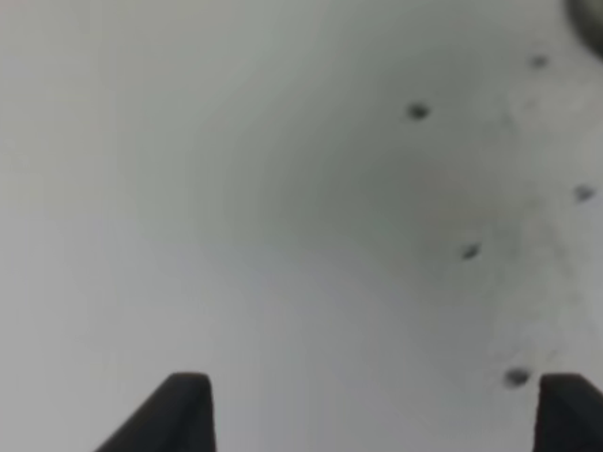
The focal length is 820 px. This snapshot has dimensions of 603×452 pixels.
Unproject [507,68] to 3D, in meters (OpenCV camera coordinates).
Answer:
(0.106, -0.081, 0.418)

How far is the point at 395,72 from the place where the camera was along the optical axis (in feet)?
1.413

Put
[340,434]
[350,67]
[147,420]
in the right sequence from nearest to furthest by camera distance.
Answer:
1. [147,420]
2. [340,434]
3. [350,67]

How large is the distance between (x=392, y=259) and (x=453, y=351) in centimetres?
5.4

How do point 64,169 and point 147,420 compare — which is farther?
point 64,169

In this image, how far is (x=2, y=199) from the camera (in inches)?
17.98

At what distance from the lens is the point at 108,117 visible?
0.458 meters

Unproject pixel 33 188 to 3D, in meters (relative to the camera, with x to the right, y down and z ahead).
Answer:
(-0.143, -0.020, 0.455)

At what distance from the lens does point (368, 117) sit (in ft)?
1.400

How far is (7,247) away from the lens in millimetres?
448

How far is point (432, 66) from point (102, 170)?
183 mm

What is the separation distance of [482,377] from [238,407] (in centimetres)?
11.5

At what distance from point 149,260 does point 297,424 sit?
0.372 ft

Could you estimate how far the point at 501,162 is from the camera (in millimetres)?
405

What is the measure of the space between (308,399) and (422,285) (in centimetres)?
7.6

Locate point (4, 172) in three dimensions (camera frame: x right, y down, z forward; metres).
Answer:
(-0.160, -0.029, 0.461)

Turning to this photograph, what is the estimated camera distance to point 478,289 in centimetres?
38.9

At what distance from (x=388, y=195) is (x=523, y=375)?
0.108 meters

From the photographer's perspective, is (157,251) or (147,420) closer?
(147,420)

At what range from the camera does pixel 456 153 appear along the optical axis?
0.411 metres

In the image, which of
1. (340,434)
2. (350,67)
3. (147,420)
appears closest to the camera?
(147,420)

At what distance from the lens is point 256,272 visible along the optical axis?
415 mm

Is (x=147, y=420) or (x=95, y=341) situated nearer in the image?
(x=147, y=420)
